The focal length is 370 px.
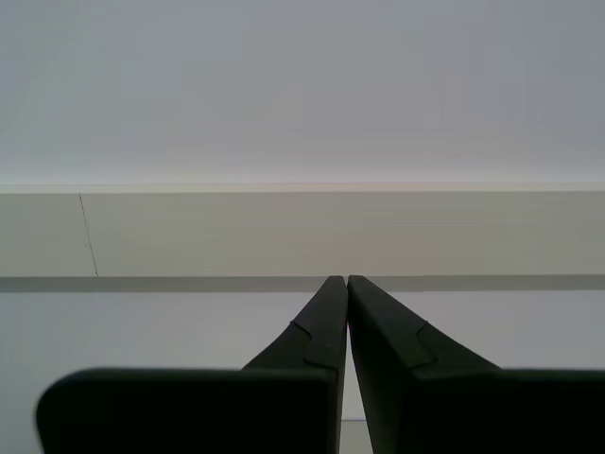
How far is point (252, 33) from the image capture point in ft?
1.308

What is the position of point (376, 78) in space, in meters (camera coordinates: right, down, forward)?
(0.082, -0.168, 0.414)

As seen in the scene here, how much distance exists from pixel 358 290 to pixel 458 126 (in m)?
0.403

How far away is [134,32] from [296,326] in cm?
44.1

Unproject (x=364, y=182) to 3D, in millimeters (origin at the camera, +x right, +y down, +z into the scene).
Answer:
(74, -56, 455)

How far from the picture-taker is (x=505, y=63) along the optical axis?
408mm

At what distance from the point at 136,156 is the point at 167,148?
40 mm

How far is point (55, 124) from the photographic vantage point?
1.419ft

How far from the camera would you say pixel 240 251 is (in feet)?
1.541

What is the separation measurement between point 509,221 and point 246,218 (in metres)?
0.326

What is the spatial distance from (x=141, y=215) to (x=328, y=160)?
0.239 m

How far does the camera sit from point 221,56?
40.6 cm

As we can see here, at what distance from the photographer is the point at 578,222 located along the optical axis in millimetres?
458

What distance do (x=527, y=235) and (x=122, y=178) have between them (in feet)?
1.678

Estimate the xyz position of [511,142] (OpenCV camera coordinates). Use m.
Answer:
(0.248, -0.102, 0.438)

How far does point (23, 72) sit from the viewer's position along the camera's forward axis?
0.414 m

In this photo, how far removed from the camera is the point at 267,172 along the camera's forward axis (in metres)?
0.451

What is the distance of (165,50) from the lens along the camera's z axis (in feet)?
1.326
